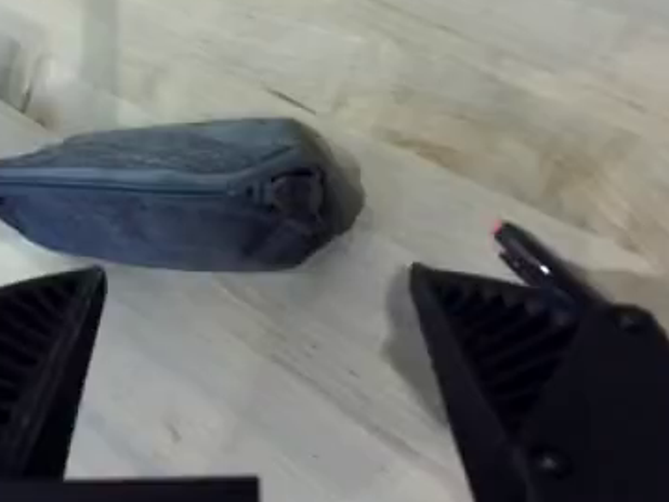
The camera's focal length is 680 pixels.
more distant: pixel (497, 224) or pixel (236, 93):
pixel (236, 93)
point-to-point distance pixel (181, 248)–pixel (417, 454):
16 centimeters
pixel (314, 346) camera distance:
37 centimeters
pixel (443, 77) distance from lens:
34 centimeters
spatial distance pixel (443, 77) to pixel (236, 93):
12 centimeters
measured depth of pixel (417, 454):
35 centimeters
